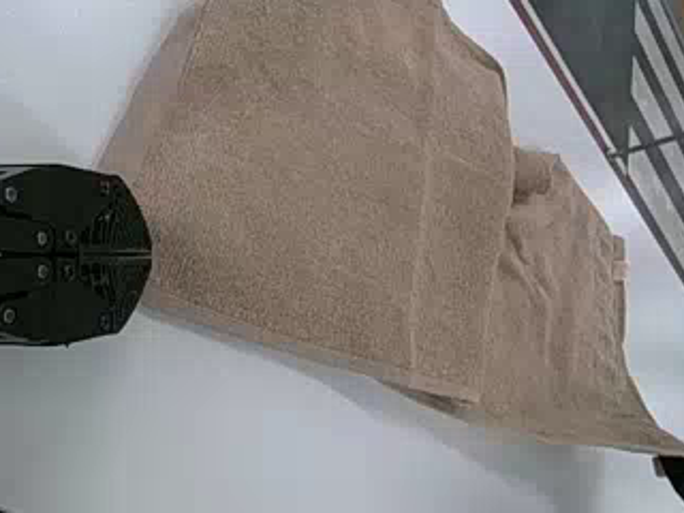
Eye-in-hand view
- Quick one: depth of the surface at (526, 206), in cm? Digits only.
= 45.3
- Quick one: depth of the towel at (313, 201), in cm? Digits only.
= 27.0
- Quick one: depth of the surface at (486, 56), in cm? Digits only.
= 44.4
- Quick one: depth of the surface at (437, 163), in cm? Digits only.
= 34.3
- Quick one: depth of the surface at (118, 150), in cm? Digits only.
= 20.4
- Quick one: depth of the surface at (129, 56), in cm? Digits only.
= 21.8
